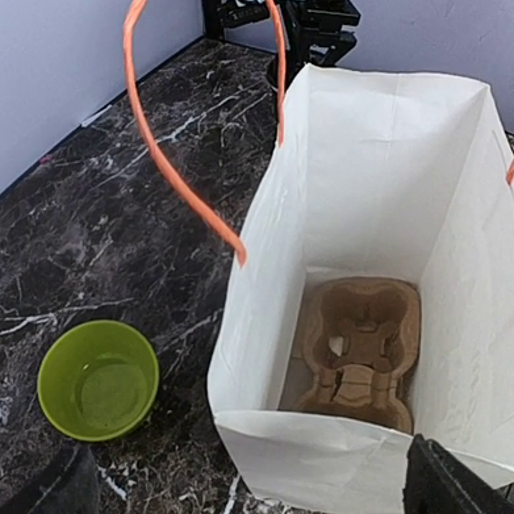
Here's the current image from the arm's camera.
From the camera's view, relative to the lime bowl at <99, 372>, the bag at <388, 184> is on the right.
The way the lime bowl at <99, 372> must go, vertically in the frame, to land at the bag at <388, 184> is up.
